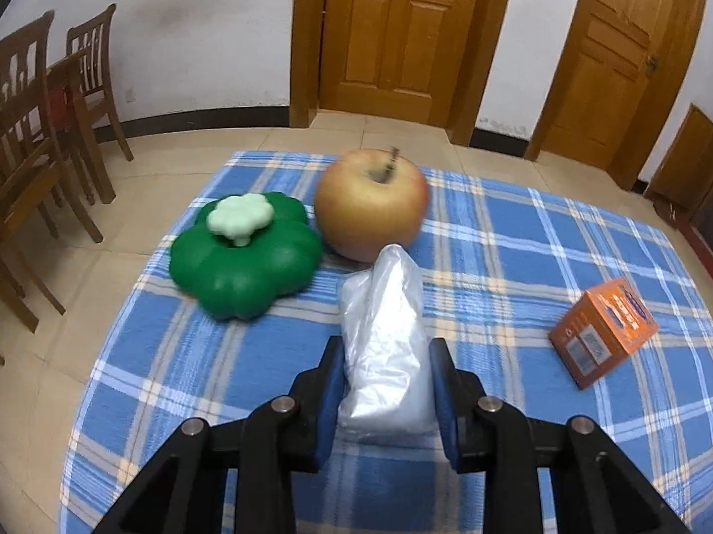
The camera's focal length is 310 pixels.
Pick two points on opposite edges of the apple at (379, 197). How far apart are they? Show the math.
Physical size: about 6.7 cm
Opposite edges: (317, 226), (425, 177)
Size in pixels = sqrt((425 - 317)^2 + (226 - 177)^2) = 119 px
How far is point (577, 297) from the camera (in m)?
0.20
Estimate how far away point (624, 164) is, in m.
1.67
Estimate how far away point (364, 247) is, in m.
0.17
